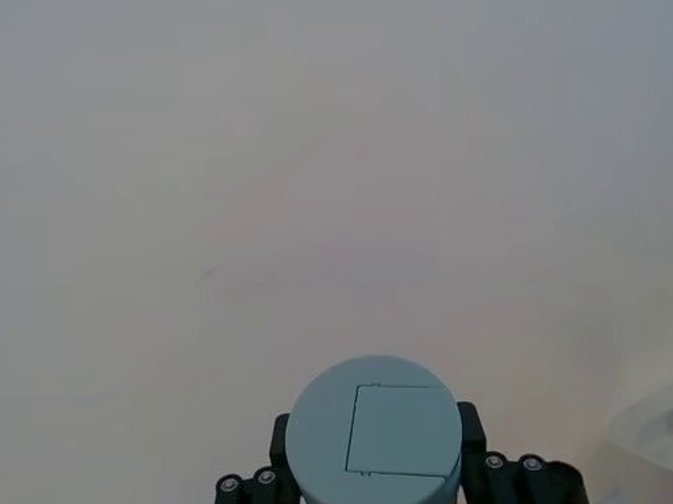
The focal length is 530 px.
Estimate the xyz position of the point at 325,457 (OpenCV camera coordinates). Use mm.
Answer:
(-3, 60, 154)

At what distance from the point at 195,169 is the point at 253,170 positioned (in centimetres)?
4.4

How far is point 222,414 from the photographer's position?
423 mm

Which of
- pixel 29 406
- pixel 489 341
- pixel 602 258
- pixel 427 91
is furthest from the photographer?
pixel 602 258

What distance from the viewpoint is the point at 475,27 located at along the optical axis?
1.544 feet

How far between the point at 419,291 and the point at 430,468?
1.079 feet

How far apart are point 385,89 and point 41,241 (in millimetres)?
288

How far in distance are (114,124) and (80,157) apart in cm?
3.3

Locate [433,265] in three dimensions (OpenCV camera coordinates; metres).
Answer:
(0.087, 0.012, 0.476)

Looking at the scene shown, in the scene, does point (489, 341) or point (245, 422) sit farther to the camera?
point (489, 341)

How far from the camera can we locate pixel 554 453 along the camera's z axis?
538 millimetres

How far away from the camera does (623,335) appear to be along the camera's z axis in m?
0.56

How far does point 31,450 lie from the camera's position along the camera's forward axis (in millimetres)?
381

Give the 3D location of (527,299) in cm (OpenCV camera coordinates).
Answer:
(18.6, 4.6, 51.2)

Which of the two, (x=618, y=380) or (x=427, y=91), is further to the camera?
(x=618, y=380)

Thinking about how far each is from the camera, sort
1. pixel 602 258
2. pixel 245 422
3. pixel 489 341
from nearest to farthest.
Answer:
pixel 245 422
pixel 489 341
pixel 602 258

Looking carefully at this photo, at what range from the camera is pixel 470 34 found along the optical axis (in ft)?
1.54

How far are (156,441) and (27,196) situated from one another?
200 mm

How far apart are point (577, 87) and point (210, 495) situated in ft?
1.63

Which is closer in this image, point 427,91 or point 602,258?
point 427,91

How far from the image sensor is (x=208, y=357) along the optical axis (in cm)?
41.7

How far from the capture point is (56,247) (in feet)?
1.24

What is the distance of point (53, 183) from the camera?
14.72 inches
